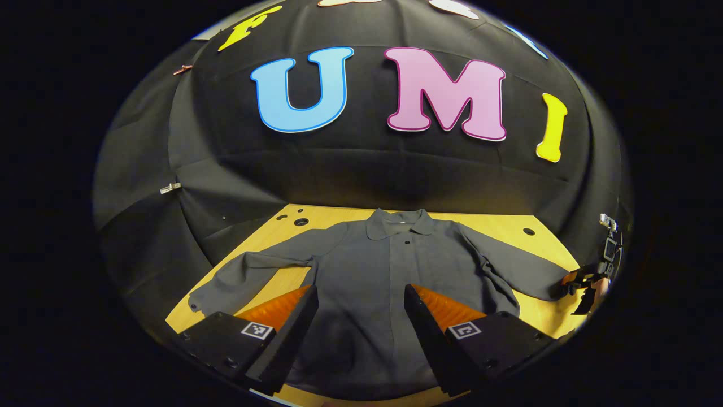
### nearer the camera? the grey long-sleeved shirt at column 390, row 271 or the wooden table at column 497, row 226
the grey long-sleeved shirt

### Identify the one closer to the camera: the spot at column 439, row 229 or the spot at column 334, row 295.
the spot at column 334, row 295

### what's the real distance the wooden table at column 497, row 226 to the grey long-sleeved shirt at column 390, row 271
45.9 cm

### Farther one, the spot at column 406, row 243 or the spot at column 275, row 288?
the spot at column 406, row 243

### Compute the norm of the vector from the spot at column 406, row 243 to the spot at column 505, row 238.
35.0 cm

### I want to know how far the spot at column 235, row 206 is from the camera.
65.9 cm

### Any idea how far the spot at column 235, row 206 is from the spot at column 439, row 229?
80.8 cm

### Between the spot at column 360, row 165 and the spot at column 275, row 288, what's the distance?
45.3 cm

